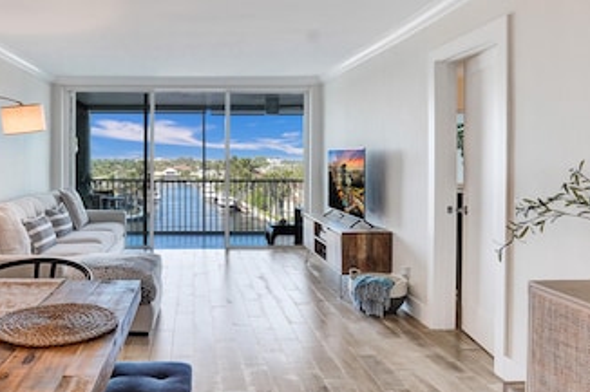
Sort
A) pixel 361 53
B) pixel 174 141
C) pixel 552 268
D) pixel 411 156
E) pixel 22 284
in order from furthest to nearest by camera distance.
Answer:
pixel 174 141 → pixel 361 53 → pixel 411 156 → pixel 552 268 → pixel 22 284

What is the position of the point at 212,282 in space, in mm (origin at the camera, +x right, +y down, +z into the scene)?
(-865, 882, 5358)

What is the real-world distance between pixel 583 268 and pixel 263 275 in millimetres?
3584

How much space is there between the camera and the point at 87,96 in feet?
23.6

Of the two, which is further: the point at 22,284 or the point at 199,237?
the point at 199,237

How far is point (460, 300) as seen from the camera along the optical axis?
4282mm

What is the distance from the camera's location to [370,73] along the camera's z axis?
5569 millimetres

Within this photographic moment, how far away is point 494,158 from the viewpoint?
3640 mm

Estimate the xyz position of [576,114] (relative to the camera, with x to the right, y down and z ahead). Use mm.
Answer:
(1260, -385, 2688)

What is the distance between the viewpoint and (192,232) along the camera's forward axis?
8.11m

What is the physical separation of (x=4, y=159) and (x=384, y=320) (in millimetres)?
4026

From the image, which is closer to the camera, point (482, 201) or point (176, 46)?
point (482, 201)

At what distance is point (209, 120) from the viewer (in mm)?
7369

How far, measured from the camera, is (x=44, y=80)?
6382 millimetres

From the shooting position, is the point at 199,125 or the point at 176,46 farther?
the point at 199,125

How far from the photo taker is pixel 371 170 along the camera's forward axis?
5516 mm

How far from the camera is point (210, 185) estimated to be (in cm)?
774

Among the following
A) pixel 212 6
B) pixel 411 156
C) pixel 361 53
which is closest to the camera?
pixel 212 6

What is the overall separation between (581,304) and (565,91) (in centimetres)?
118

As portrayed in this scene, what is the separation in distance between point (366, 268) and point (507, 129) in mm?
2128

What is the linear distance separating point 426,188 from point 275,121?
3.71 m

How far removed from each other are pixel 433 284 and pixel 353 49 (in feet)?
8.41

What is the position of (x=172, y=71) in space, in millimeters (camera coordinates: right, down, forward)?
(-1574, -1606, 6486)
